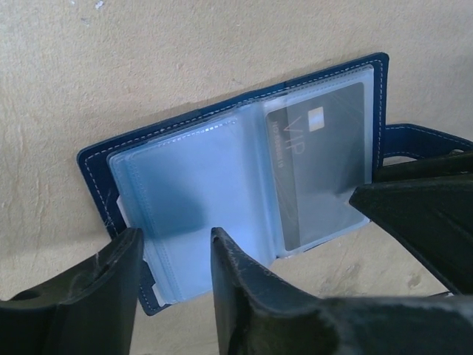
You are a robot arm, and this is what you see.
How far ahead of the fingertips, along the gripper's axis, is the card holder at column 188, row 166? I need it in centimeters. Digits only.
2.3
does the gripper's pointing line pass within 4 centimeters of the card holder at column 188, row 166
Yep.
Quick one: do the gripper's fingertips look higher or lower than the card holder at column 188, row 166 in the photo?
Lower.
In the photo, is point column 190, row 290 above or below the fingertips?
Below.
